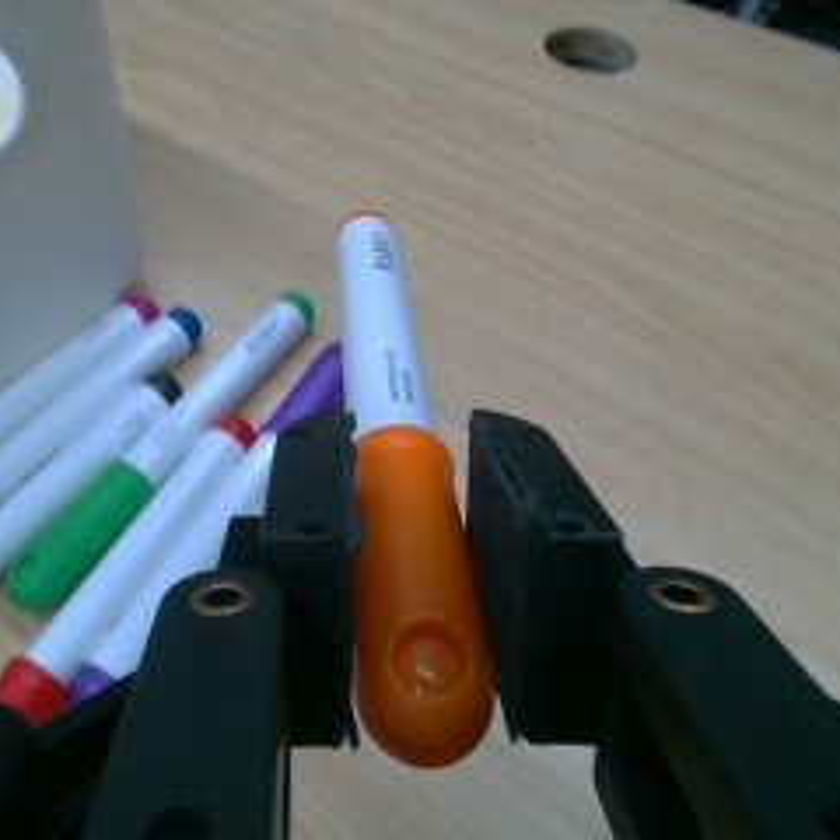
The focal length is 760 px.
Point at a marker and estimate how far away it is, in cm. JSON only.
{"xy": [61, 554], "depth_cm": 20.1}
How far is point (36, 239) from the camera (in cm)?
21.3
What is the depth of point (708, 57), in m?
0.397
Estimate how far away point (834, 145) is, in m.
0.352
